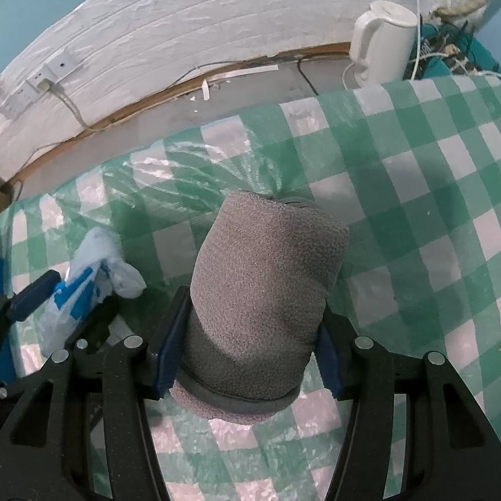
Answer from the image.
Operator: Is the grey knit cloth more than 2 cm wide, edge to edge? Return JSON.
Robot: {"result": true}
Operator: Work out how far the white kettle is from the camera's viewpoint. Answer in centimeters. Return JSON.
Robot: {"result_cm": 38.7}
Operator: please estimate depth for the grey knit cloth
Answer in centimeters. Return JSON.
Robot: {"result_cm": 8.9}
